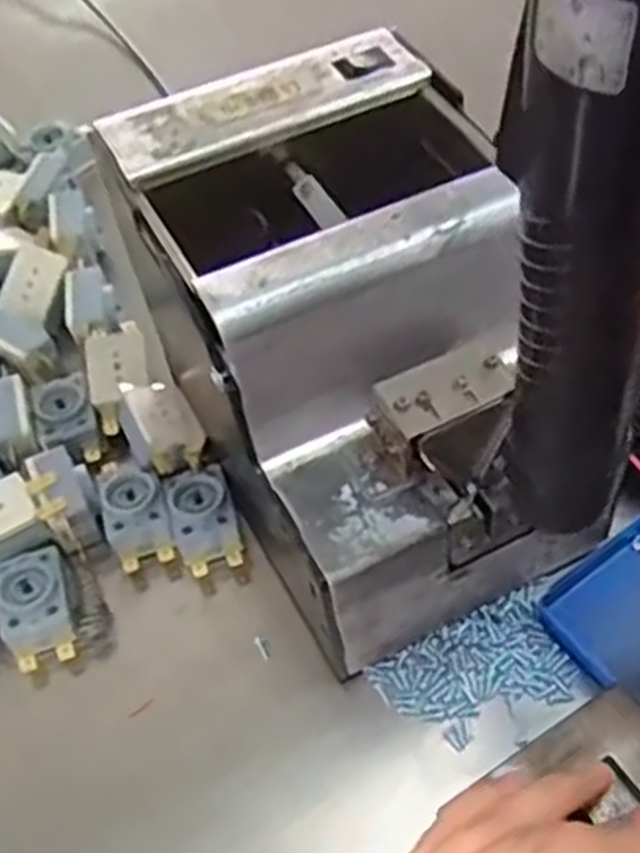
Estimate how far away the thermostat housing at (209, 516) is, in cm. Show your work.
Opposite edges: (179, 474), (206, 577)
Actual size ≈ 4.4 cm
Size in the image = sqrt((206 - 179)^2 + (577 - 474)^2) = 106 px
Focal length ≈ 930 px
Distance = focal length * actual size / size in the image = 930 * 4.4 / 106 = 38.6 cm
